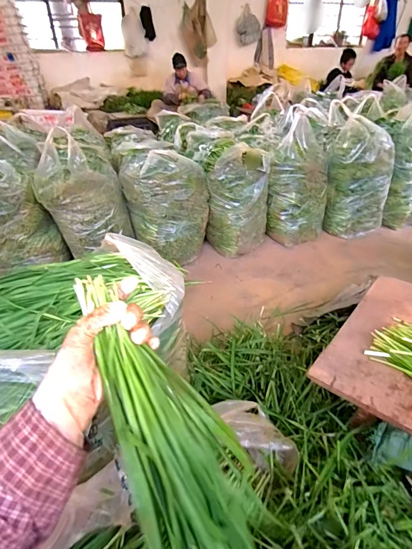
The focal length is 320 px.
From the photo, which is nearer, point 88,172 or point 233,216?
point 88,172

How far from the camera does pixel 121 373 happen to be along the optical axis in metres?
0.31

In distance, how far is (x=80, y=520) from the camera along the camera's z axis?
608 millimetres

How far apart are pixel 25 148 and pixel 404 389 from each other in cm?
181.3

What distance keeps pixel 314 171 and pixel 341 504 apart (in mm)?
1359

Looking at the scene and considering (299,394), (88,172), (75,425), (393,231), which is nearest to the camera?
(75,425)

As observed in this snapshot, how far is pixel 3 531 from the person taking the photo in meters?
0.27

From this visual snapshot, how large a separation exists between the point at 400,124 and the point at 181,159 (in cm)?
114.9

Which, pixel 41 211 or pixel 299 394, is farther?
pixel 41 211

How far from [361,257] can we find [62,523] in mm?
1517

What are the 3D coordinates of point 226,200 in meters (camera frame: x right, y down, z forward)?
(0.089, -0.331, 1.448)

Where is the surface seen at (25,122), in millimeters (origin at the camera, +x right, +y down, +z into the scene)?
(-1019, -857, 1837)

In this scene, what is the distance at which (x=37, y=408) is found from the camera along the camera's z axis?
305 millimetres

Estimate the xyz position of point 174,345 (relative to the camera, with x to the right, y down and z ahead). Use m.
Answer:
(-0.073, 0.165, 0.756)

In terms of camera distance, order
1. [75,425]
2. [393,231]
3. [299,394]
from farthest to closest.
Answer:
[393,231], [299,394], [75,425]

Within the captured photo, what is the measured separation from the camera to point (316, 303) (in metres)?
1.31

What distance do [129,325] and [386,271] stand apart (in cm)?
143.5

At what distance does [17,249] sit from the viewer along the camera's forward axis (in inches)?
53.43

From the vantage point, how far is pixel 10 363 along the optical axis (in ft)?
1.68

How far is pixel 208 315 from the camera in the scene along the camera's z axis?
1.27m

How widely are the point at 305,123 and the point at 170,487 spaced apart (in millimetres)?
1514

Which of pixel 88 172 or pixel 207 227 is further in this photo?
pixel 207 227

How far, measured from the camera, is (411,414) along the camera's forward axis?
50.4 centimetres
